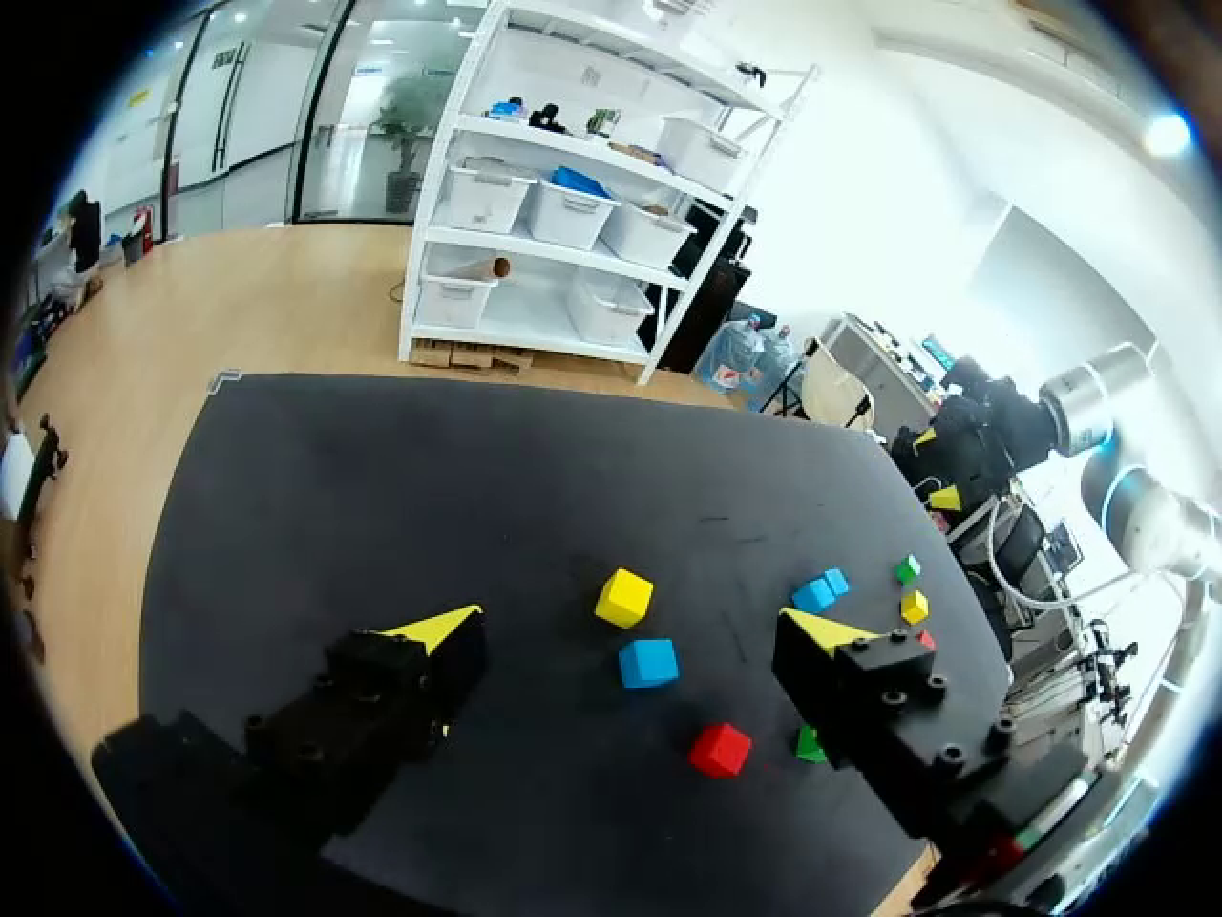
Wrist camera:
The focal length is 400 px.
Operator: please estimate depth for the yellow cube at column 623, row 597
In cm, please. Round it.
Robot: 28 cm
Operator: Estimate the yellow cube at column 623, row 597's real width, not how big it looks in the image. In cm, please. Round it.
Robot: 4 cm
